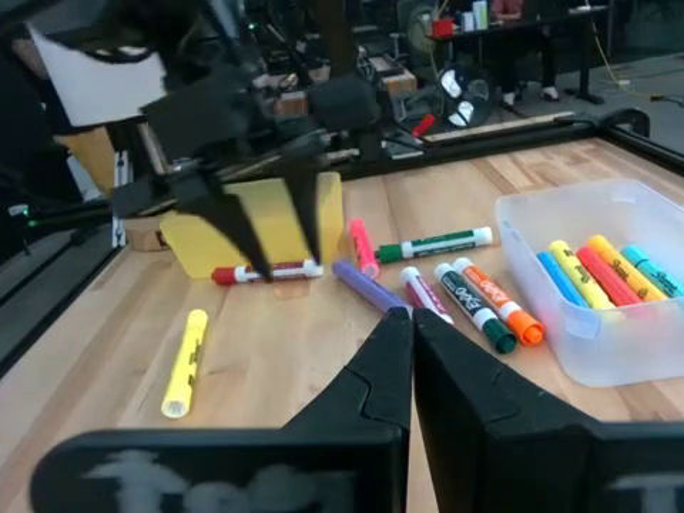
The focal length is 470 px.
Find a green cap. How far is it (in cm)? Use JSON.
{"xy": [500, 337], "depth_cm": 32.8}
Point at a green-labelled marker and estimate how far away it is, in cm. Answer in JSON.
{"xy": [466, 298], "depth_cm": 37.5}
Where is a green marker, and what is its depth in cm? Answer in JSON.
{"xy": [476, 237], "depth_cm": 47.7}
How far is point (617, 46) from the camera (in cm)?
486.9
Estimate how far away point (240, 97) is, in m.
0.253
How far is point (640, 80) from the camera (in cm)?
448.2
